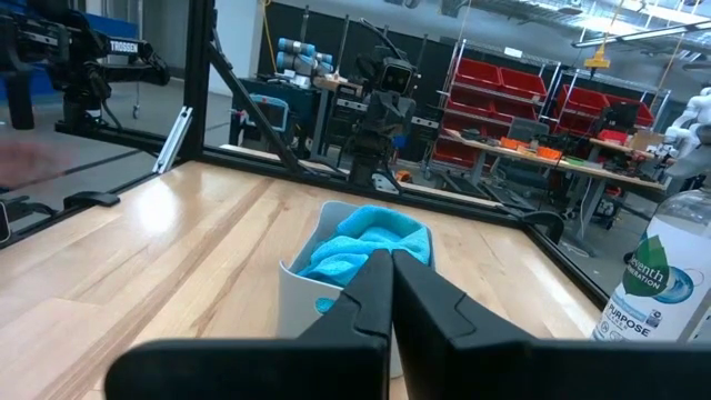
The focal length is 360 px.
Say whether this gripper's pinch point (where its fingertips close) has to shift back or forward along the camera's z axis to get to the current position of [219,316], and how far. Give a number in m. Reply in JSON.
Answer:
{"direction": "forward", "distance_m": 0.232}

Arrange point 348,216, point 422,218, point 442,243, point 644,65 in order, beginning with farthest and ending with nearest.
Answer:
1. point 644,65
2. point 422,218
3. point 442,243
4. point 348,216

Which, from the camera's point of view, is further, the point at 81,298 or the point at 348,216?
the point at 348,216

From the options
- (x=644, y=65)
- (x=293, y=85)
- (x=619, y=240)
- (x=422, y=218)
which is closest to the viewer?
(x=422, y=218)

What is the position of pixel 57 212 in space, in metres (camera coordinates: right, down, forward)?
(-0.374, 0.013, 0.445)

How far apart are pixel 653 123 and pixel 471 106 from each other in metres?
1.888

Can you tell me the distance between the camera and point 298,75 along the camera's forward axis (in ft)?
8.526

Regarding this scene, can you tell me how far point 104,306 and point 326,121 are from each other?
2.391 meters

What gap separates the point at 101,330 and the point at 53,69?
0.640 meters

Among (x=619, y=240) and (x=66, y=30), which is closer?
(x=66, y=30)

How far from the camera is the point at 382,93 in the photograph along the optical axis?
564 millimetres

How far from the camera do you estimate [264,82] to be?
250.6cm

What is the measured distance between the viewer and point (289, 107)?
8.345 ft

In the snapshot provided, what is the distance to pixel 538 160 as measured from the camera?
9.041ft

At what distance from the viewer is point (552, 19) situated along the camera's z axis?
4046mm

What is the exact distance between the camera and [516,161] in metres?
3.444

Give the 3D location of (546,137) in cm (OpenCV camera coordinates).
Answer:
(159.9, -55.4, 307.3)

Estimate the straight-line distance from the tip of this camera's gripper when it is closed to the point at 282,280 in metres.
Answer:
0.204

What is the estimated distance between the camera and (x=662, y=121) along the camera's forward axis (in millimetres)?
3916

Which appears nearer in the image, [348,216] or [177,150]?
[348,216]

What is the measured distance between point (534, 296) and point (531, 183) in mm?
3328

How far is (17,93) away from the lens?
60.7cm

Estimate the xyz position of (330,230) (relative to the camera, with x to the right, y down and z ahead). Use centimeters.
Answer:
(-3.4, 3.5, 44.5)

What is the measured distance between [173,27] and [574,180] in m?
4.435

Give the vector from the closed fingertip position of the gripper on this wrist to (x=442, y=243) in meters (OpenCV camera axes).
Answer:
(0.132, 0.052, 0.502)

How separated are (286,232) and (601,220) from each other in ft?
13.097

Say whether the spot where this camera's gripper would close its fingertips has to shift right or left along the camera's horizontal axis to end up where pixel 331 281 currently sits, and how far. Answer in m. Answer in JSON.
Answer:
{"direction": "left", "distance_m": 0.032}
